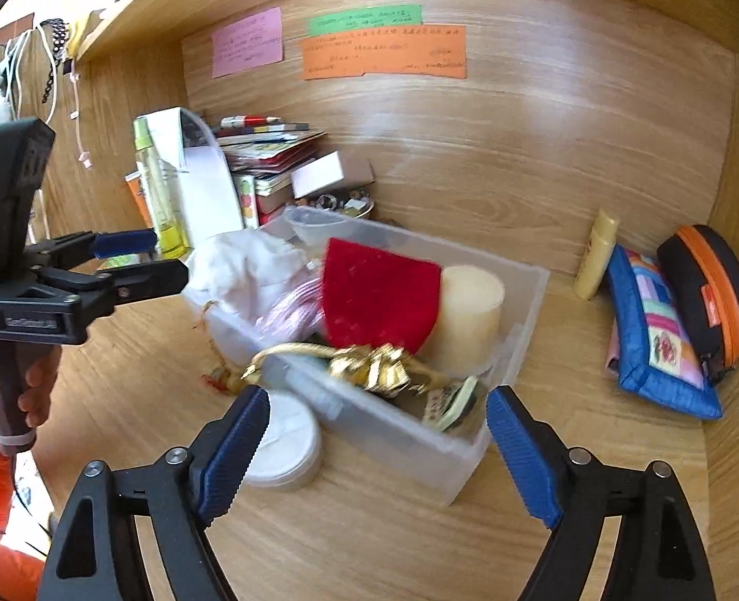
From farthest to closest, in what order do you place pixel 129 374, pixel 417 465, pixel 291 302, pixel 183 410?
pixel 129 374 → pixel 183 410 → pixel 291 302 → pixel 417 465

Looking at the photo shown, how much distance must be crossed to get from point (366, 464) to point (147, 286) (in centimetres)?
16.8

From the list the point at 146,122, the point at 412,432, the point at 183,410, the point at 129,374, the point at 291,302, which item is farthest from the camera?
the point at 146,122

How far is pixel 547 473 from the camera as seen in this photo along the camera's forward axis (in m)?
0.061

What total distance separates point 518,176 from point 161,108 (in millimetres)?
552

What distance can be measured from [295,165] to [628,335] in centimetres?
39.2

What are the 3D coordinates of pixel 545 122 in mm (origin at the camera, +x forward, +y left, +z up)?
(260, -182, 187)

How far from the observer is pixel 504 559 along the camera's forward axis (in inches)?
5.07

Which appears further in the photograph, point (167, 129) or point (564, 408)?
point (167, 129)

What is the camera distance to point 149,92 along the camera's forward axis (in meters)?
0.348

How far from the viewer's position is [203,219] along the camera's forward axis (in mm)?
393

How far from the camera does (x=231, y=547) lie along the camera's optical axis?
0.139 m

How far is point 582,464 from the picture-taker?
0.061m

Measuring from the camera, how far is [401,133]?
341 millimetres

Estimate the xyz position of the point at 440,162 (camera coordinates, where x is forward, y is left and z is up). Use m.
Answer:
(0.343, -0.082, 0.161)

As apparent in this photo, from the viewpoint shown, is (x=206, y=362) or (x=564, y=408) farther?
(x=206, y=362)

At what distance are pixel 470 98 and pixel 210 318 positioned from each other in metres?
0.329

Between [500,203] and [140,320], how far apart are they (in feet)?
1.460

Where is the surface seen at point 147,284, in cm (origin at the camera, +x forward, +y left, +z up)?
(13.4, 11.2, 0.8)

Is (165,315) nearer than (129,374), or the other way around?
(129,374)

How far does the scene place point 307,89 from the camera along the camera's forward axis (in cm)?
35.1

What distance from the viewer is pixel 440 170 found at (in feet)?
1.141

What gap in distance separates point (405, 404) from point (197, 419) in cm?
16.2
